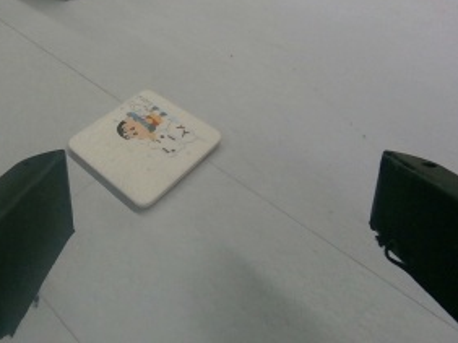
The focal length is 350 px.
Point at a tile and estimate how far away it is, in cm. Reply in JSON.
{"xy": [145, 147], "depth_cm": 17.5}
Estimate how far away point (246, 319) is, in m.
0.13
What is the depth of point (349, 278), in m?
0.14
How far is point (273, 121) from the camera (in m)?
0.20
